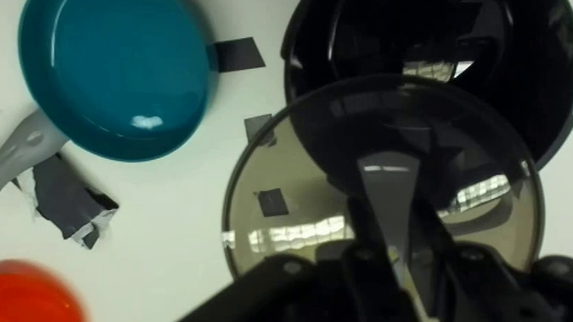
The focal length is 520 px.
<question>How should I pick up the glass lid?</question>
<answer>Grip it firmly by its central handle and keep it level so it doesn't slip.</answer>
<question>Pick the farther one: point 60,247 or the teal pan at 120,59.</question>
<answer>Point 60,247 is the farther one.</answer>
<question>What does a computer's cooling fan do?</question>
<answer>Moves hot air away from components</answer>
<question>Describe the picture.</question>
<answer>A gripper is at a see-through lid partly over a black pot, with a teal pan, a blurry red-orange object and pieces of dark tape on a white surface.</answer>
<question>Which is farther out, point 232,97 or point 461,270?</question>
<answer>Point 232,97 is deeper.</answer>
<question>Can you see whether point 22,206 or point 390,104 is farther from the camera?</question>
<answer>Point 22,206 is deeper.</answer>
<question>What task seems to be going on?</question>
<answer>Moving a lid on or off a pot</answer>
